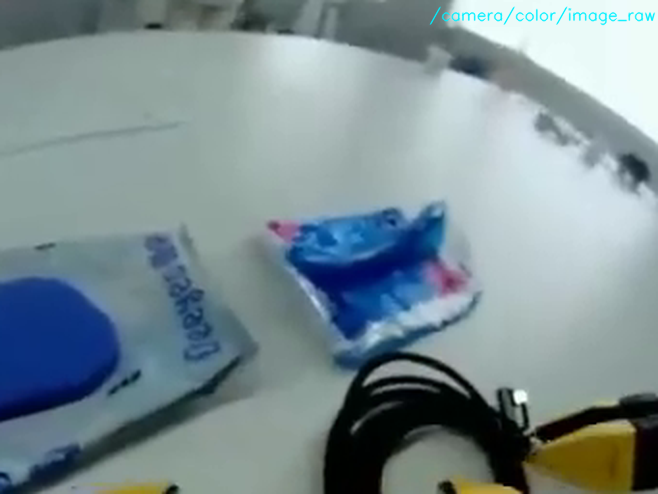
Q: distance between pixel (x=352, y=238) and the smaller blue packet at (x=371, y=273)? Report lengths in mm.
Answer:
46 mm
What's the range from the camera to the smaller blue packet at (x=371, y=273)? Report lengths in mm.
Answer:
243 mm
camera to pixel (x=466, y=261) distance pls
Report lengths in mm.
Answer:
318 mm
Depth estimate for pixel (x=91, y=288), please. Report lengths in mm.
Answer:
181 mm
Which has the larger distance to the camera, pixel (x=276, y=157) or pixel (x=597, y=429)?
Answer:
Pixel (x=276, y=157)
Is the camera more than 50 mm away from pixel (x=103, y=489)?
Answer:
Yes
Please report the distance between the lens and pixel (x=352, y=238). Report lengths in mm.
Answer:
282 mm
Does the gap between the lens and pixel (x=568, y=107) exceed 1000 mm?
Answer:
Yes
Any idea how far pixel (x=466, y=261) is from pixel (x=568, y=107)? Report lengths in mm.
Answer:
2133 mm
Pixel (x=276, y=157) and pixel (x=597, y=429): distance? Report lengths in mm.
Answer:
328 mm
